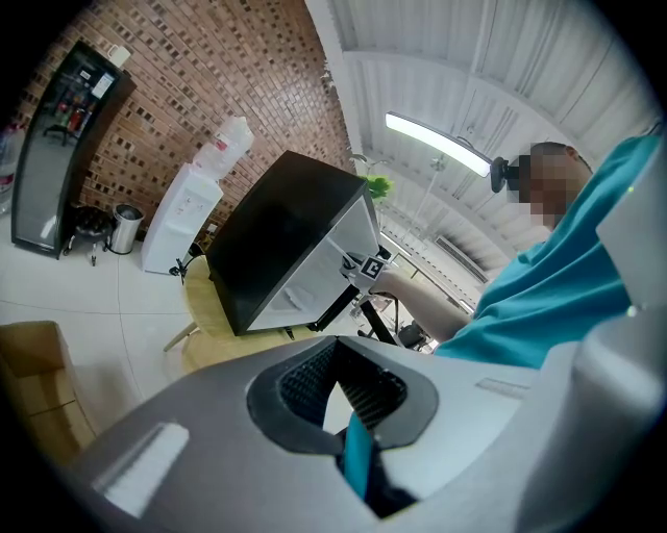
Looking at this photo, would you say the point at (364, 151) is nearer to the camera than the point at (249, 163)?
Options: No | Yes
No

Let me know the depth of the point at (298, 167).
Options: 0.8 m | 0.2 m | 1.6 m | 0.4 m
0.4 m

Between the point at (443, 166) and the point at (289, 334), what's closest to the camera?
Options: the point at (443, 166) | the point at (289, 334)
the point at (289, 334)

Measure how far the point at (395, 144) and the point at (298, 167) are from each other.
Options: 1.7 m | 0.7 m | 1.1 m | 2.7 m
2.7 m

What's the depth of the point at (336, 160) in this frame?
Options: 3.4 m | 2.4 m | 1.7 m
2.4 m

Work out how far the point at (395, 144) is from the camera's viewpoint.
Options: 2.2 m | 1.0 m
2.2 m

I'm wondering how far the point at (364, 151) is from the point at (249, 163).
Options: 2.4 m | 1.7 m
2.4 m

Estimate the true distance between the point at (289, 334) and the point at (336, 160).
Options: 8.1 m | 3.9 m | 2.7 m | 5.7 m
2.7 m

